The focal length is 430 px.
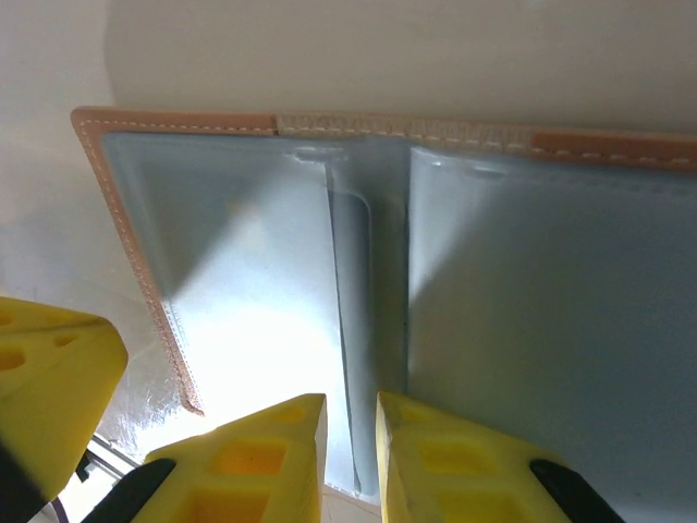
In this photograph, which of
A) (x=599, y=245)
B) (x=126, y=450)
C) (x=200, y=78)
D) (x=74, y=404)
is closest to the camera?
(x=599, y=245)

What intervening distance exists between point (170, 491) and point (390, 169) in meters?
0.06

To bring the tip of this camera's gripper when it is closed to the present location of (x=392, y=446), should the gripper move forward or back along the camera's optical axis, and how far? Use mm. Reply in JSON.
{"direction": "back", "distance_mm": 25}

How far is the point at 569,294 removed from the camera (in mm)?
62

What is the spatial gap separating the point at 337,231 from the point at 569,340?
0.04 metres

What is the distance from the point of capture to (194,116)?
0.09m

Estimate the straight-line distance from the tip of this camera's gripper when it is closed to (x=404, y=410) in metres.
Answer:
0.02

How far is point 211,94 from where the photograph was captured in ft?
0.28

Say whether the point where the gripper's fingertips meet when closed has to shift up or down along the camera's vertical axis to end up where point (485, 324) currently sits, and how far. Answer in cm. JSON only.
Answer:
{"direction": "up", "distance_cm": 2.3}

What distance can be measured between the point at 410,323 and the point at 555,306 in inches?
0.98

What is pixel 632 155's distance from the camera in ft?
0.17

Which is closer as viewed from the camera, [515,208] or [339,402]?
[515,208]

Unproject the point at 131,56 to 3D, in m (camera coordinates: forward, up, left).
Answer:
(0.090, 0.044, 0.046)

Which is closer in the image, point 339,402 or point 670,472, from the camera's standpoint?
point 670,472

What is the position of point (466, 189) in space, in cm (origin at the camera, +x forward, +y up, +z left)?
(6.2, 1.0, -1.7)

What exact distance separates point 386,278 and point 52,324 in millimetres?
97

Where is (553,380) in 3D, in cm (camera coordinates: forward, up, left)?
(7.0, -2.0, -3.4)

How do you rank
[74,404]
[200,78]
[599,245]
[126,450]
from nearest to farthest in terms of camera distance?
[599,245]
[200,78]
[74,404]
[126,450]

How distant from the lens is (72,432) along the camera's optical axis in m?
0.10

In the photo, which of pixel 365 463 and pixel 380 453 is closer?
pixel 380 453

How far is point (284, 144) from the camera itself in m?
0.07

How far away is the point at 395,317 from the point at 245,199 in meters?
0.04

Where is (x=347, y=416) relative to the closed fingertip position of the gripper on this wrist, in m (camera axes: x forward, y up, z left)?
(0.008, -0.003, 0.001)

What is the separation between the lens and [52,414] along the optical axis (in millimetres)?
99

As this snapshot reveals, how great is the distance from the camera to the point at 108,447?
25.3 cm

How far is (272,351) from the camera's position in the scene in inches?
4.01

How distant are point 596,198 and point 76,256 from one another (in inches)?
6.26
